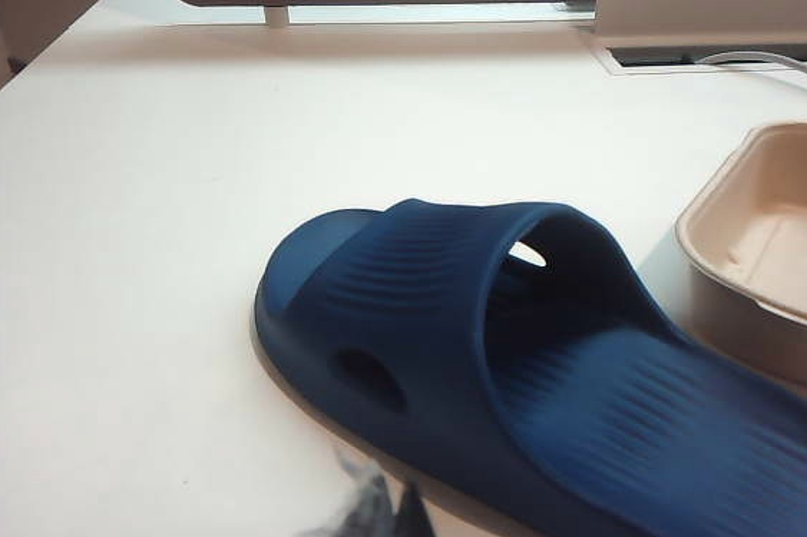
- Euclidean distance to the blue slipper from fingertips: 160 mm
